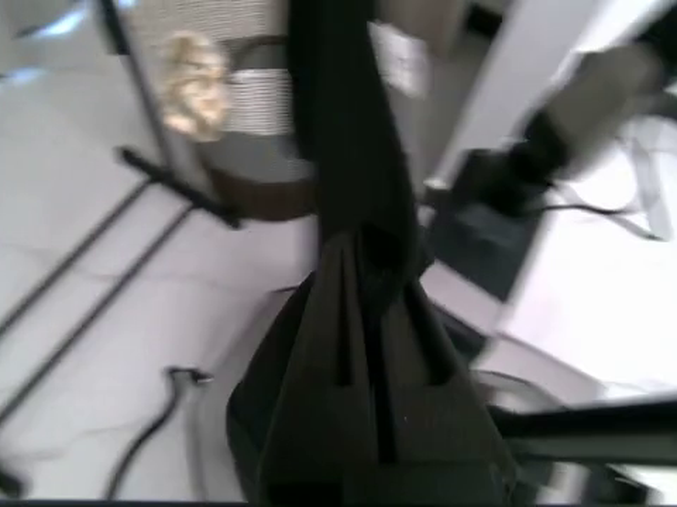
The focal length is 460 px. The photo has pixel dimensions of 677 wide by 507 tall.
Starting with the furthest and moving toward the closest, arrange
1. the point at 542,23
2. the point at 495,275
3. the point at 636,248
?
the point at 636,248, the point at 542,23, the point at 495,275

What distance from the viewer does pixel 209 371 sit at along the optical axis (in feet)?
3.25

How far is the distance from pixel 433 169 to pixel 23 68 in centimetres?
122.6

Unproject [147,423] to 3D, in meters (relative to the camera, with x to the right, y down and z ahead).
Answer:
(-0.393, 0.350, 0.924)

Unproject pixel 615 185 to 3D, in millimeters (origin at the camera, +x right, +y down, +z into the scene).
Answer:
(767, -190, 1297)

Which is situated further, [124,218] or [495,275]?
[124,218]

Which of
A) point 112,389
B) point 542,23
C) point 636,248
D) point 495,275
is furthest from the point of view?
point 636,248

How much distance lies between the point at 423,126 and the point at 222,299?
2.684ft

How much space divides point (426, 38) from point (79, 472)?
61.12 inches

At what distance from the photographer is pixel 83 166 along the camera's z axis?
3.915 feet

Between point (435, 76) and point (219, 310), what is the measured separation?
1044 millimetres

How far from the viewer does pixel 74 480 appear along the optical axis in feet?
2.81

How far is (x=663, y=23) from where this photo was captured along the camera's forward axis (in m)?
0.42

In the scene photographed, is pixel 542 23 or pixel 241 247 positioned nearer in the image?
pixel 542 23

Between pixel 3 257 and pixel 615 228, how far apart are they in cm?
150.7

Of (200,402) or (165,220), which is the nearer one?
(200,402)

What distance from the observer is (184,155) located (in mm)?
1238

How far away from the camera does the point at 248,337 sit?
2.550 feet

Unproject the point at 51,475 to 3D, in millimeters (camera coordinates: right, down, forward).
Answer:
(-555, 431, 857)

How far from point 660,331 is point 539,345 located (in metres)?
0.31

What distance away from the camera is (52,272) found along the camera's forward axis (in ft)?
3.44

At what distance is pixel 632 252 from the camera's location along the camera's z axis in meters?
1.16

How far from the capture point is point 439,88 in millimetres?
1503
